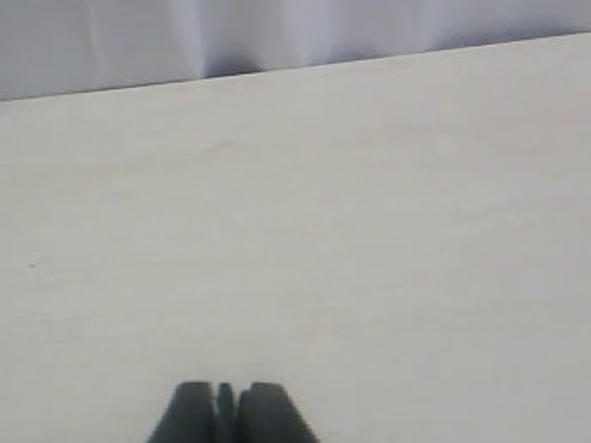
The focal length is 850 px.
Q1. What's the 3D distance pixel <498, 250> to pixel <536, 59>?
a. 35.2cm
b. 24.9cm
A1. b.

Q2. Given pixel <498, 250> and pixel <328, 166>, return the one closer to the camera.
a. pixel <498, 250>
b. pixel <328, 166>
A2. a.

Q3. what depth is pixel <362, 90> at
a. 16.4cm
b. 32.1cm
c. 8.3cm
d. 62.9cm
A3. d.

Q4. Let me check the distance from pixel <328, 166> to pixel <362, 90>.
a. 10.7cm
b. 49.4cm
c. 5.0cm
d. 23.0cm
A4. a.

Q5. In this image, which is closer: pixel <240, 205> or pixel <536, 59>?
a. pixel <240, 205>
b. pixel <536, 59>
A5. a.

